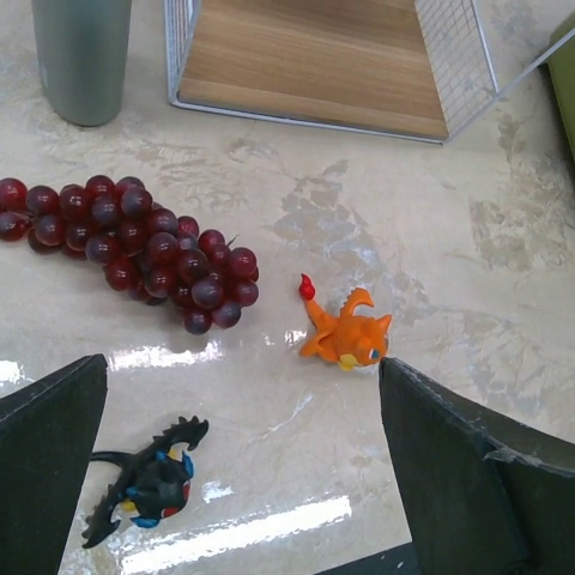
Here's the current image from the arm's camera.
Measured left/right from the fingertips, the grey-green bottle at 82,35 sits 10.5 cm to the left.
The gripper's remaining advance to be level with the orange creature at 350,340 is 11.9 cm.
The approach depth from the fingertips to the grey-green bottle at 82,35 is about 23.1 cm.
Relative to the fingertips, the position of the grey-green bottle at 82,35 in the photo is higher.
